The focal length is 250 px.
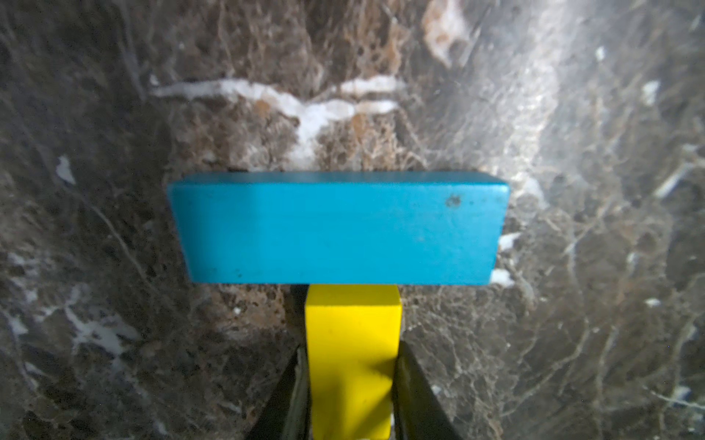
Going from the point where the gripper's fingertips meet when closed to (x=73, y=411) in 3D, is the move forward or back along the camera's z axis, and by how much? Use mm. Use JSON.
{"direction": "forward", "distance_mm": 23}

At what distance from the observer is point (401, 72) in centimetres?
6.8

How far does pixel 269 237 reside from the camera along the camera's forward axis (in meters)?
0.069

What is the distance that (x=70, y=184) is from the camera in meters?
0.081

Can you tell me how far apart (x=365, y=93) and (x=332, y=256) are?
0.044 metres

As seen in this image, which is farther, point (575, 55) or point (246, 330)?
point (246, 330)

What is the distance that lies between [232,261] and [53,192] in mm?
68

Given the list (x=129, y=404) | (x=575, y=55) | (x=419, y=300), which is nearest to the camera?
(x=575, y=55)

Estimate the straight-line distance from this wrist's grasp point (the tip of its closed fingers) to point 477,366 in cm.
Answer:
5.6

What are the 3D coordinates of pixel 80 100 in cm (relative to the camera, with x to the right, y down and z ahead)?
(-7.8, -3.1, 7.2)

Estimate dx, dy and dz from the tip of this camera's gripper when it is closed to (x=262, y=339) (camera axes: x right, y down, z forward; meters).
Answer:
(-0.034, -0.003, 0.005)

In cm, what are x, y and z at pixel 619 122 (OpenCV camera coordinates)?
(7.9, -2.5, 7.1)

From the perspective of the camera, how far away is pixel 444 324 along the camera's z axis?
0.314 feet

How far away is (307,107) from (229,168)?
1.21 inches

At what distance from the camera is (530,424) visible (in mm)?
113

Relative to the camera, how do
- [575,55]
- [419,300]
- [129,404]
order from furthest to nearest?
[129,404]
[419,300]
[575,55]

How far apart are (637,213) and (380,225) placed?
85 mm

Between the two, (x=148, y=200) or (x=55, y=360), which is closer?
(x=148, y=200)

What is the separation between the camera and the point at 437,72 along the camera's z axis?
0.222ft

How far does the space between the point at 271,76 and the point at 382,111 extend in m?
0.032

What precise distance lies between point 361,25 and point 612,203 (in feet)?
0.304

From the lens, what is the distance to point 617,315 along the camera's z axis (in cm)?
9.2

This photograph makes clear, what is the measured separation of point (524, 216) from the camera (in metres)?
0.081

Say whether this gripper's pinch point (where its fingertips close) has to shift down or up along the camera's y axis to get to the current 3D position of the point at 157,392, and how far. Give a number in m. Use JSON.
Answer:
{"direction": "down", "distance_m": 0.026}

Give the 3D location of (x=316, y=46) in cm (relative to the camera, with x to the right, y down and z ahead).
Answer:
(-0.8, -4.2, 6.6)

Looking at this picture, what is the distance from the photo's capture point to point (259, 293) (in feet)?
0.305

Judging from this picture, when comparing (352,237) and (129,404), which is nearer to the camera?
(352,237)
